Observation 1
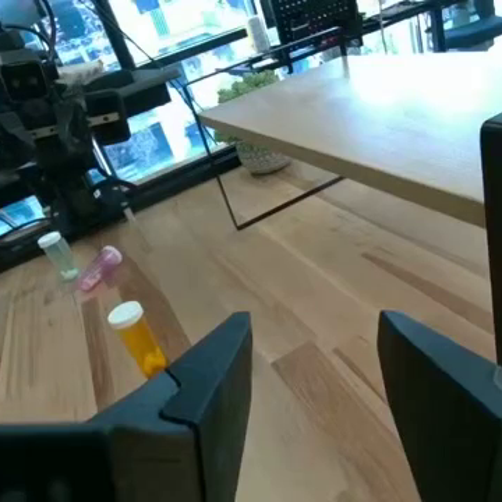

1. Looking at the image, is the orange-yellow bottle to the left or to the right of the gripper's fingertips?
left
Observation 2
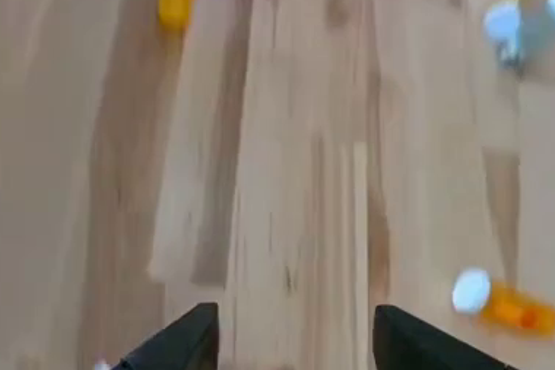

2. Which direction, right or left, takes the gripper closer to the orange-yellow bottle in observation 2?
right
